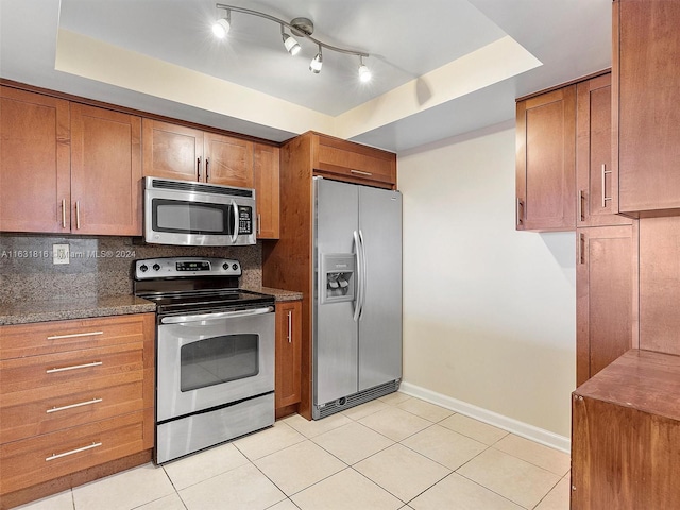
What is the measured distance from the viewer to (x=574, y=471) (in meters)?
1.10

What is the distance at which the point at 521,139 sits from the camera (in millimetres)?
2293

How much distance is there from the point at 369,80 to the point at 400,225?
1329 millimetres

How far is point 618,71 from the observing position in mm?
1432

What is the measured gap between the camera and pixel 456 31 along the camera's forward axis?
6.47ft

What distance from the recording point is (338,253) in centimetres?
294

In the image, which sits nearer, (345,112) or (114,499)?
(114,499)

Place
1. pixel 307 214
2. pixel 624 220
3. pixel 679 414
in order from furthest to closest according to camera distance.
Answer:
pixel 307 214
pixel 624 220
pixel 679 414

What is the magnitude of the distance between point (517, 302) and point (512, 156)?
3.40 feet

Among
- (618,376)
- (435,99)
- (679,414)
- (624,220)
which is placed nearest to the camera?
(679,414)

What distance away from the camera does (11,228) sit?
2.06 m

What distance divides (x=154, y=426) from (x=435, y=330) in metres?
2.16

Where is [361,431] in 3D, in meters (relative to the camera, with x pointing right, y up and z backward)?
(0.15, -1.25, -2.65)

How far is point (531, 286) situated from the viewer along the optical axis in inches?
102

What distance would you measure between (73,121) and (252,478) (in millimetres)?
2316

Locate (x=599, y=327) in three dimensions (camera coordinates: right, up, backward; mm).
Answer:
(1386, -388, -2008)

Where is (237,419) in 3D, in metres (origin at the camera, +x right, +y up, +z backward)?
(-0.69, -1.10, -2.53)

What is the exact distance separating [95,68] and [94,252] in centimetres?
116

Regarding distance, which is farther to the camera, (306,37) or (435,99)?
(435,99)

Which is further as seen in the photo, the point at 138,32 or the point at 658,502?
the point at 138,32

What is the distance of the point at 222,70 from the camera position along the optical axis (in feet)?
7.86

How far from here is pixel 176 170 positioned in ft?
8.58

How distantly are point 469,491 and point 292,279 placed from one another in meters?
1.81
